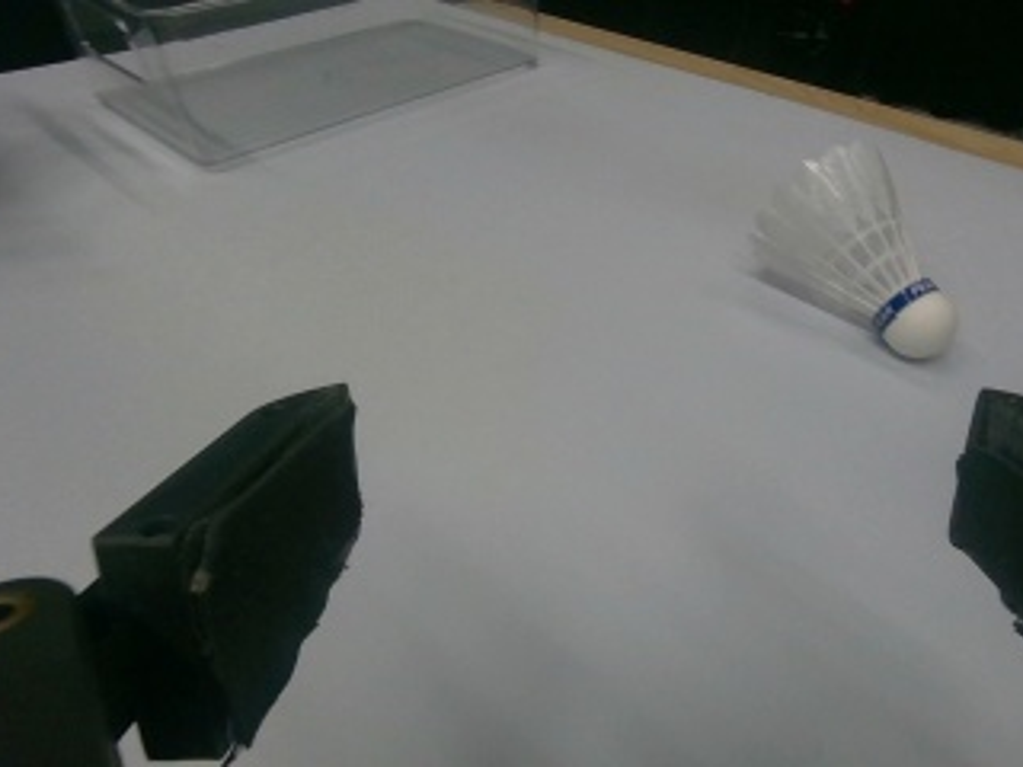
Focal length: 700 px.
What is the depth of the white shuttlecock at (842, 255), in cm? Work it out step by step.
Actual size ≈ 6.9 cm
Endpoints: (803, 173), (883, 340)
Apparent size = sqrt((883 - 803)^2 + (340 - 173)^2) = 185 px
Distance = focal length * actual size / apparent size = 700 * 6.9 / 185 = 26.1 cm
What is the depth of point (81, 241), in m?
0.314
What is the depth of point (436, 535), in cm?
19.9
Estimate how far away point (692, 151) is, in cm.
39.6
